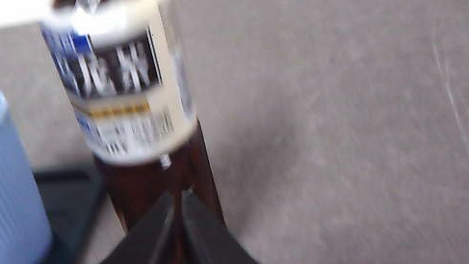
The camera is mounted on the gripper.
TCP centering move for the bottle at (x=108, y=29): 2.8 centimetres to the left; 3.6 centimetres up
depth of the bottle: 17.5 centimetres
